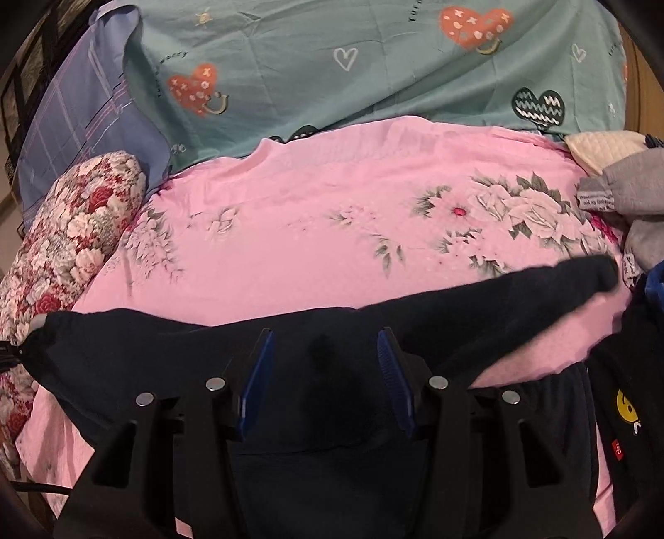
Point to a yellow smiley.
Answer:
(626, 406)

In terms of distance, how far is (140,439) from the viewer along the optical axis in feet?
0.145

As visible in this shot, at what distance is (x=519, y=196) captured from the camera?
0.259 m

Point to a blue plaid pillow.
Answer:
(79, 120)

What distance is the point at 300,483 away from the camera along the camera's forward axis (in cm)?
12.2

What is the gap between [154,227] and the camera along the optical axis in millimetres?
394

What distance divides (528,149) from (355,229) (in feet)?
1.163

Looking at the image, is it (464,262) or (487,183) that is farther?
(487,183)

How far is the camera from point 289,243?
0.291 meters

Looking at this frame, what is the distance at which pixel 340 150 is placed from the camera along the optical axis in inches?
15.69

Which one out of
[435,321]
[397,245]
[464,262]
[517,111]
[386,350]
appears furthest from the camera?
[517,111]

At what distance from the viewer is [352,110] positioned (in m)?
0.412

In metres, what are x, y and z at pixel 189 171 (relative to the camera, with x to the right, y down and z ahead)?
(-0.313, -0.222, 0.481)

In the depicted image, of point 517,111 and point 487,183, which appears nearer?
point 487,183

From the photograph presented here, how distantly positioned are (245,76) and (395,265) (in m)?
0.475

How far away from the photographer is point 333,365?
0.168 metres

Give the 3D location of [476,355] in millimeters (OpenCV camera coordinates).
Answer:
(107, 62, 155)

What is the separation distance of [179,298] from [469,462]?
0.320m

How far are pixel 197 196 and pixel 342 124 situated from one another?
1.004 feet
